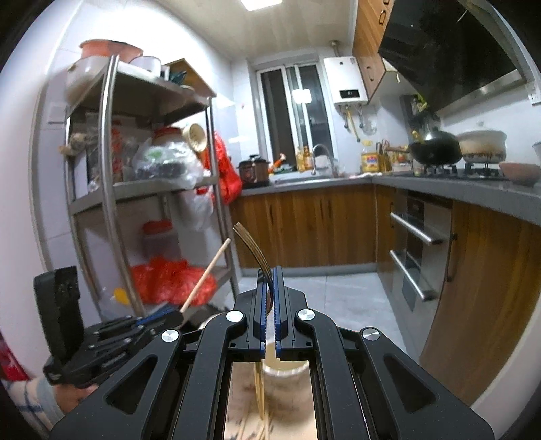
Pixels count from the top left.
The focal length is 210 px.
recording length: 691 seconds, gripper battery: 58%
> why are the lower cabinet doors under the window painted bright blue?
they aren't blue, they're brown wood.
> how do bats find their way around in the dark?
most of them use echolocation, making sounds and listening for the echoes.
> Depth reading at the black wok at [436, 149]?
Seen from the camera, the black wok at [436, 149] lies at a depth of 71.0 cm.
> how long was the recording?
691 seconds
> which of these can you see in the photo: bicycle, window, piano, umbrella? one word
window
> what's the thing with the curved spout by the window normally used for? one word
washing
